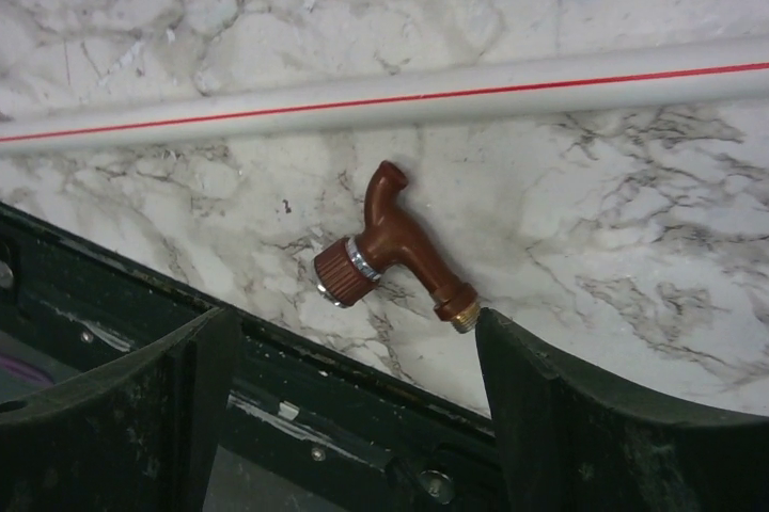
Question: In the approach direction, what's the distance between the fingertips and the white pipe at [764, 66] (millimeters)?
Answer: Around 101 millimeters forward.

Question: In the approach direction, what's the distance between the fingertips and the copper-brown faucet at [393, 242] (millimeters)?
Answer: Around 96 millimeters forward.

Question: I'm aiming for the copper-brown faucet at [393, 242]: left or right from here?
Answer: Easy: right.

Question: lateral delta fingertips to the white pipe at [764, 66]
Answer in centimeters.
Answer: 16.8 centimeters right.

